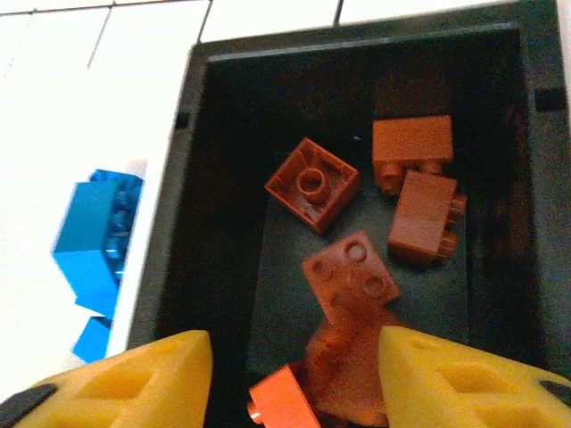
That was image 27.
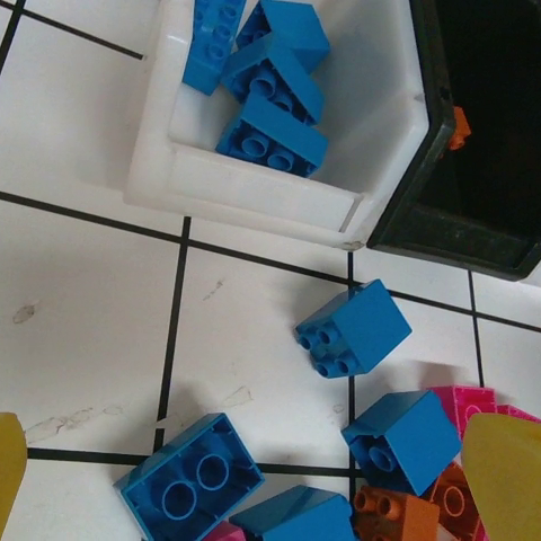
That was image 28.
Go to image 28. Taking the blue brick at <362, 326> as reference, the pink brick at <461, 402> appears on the right side in the photo.
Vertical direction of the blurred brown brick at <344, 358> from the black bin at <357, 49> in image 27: down
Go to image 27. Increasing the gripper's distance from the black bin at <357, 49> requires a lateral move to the left.
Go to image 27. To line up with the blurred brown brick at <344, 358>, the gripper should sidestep right.
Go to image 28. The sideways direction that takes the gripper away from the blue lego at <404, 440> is left.
